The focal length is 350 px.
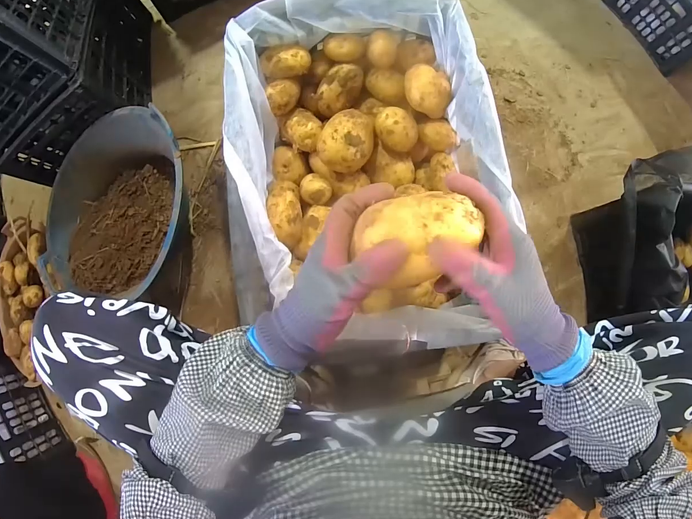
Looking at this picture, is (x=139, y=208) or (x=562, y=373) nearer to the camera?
(x=562, y=373)

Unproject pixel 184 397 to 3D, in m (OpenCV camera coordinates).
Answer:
(-0.140, 0.111, 0.257)

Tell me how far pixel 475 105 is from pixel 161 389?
19.24 inches

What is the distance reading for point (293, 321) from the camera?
0.262 m

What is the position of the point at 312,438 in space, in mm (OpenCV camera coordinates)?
(-42, 199, 356)

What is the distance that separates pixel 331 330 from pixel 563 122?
2.423 ft

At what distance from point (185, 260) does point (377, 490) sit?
606 mm

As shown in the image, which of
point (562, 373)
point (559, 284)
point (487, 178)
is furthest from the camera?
point (559, 284)

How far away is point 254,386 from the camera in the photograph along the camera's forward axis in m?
0.264

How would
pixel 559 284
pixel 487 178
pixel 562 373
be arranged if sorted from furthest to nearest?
pixel 559 284
pixel 487 178
pixel 562 373

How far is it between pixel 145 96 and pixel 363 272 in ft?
2.873

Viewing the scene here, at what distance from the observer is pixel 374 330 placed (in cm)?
40.3

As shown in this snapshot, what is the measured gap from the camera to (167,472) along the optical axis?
0.250m

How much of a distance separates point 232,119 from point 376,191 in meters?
0.245

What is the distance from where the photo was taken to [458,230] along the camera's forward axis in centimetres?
24.3

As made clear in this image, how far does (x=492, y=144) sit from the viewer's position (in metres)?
0.391

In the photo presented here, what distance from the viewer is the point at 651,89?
0.679m

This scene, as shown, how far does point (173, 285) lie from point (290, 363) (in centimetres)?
56.7

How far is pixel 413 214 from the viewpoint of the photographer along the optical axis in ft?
0.844

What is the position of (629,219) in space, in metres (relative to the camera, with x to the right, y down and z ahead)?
(0.427, -0.073, 0.405)

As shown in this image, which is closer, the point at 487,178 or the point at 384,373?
the point at 487,178

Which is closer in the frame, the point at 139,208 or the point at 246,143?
the point at 246,143

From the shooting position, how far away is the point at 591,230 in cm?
57.4
